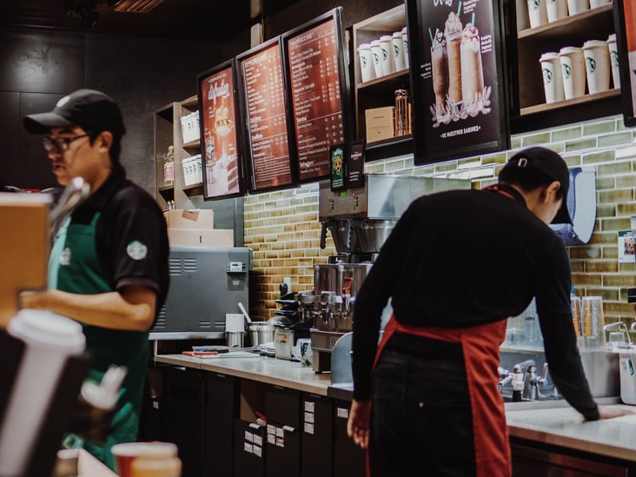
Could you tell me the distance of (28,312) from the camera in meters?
1.28

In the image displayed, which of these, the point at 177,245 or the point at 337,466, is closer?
the point at 337,466

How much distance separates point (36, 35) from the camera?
23.9 ft

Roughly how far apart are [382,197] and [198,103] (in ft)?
8.83

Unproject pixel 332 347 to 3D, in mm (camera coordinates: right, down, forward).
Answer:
(72, 545, 4521)

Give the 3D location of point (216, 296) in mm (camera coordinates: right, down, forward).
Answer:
(-711, 409, 6322)

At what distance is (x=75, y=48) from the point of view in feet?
24.2

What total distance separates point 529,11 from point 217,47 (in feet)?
13.9

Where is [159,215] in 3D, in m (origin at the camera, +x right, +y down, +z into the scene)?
(-0.43, -0.06, 2.43)

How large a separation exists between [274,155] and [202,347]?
4.59ft

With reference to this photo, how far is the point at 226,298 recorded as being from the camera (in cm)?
637

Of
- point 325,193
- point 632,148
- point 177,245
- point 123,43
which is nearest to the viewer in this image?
point 632,148

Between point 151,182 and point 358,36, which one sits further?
point 151,182

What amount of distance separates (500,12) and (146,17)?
3.74 metres

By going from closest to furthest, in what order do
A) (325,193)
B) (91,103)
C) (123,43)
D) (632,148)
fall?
(91,103) < (632,148) < (325,193) < (123,43)

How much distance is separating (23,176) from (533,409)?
5022 millimetres

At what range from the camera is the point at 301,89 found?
5485mm

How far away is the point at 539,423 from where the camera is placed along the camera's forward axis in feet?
10.1

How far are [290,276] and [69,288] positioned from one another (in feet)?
13.3

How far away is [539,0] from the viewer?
391cm

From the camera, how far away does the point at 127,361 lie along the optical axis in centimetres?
235

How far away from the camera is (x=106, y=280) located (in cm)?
238

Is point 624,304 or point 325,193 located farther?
point 325,193
